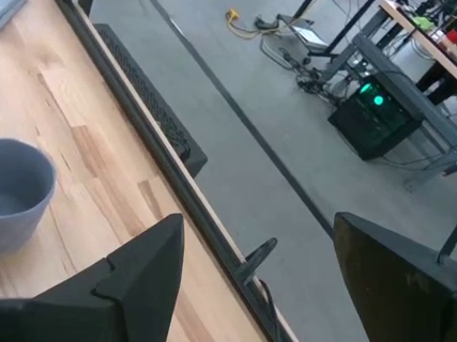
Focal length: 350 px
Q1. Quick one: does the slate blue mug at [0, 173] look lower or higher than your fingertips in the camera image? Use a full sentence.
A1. The slate blue mug at [0, 173] is higher in the camera image.

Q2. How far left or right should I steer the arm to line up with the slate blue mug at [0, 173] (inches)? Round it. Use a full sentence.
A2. The lateral move that lines the hand up with the slate blue mug at [0, 173] is 10 inches to the left.

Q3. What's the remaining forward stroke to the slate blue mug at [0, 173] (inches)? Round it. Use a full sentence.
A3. The fingertips would draw level with the slate blue mug at [0, 173] after a forward move of 9 inches.

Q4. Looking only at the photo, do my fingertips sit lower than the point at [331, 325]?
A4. No.

